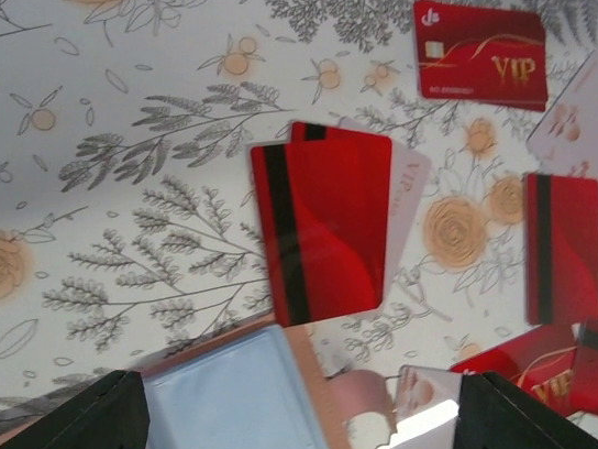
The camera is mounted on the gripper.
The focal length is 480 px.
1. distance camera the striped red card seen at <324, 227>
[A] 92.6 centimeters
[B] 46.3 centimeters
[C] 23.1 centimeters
[C] 23.1 centimeters
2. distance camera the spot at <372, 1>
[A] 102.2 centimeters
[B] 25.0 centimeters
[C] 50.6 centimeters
[B] 25.0 centimeters
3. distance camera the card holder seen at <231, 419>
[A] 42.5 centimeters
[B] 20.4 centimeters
[B] 20.4 centimeters
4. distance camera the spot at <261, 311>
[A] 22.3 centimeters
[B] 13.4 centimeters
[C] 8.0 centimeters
[A] 22.3 centimeters
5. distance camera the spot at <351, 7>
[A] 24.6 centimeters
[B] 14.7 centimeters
[A] 24.6 centimeters
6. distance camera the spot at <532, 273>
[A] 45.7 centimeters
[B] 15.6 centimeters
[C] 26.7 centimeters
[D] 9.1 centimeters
[C] 26.7 centimeters
